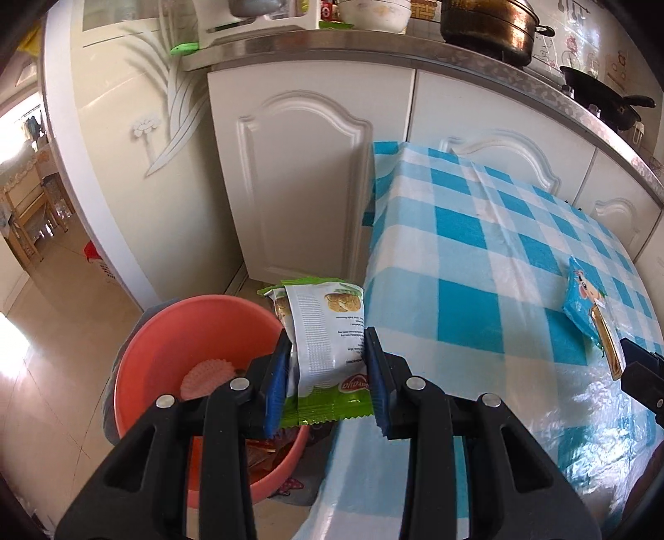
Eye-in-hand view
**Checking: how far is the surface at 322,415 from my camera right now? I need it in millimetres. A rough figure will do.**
98

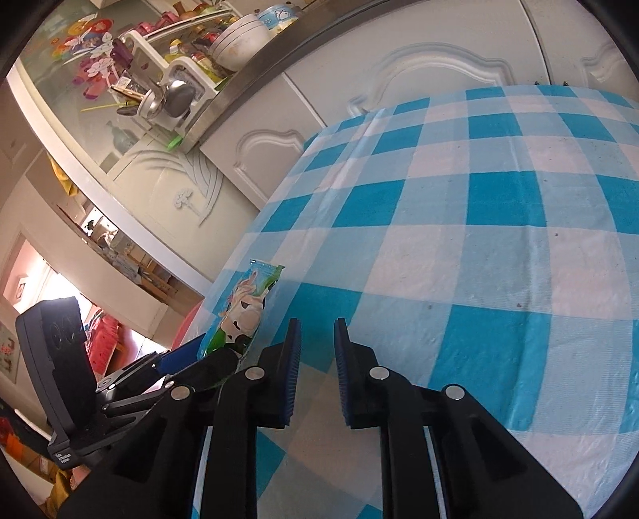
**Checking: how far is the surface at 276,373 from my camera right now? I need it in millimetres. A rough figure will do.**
80

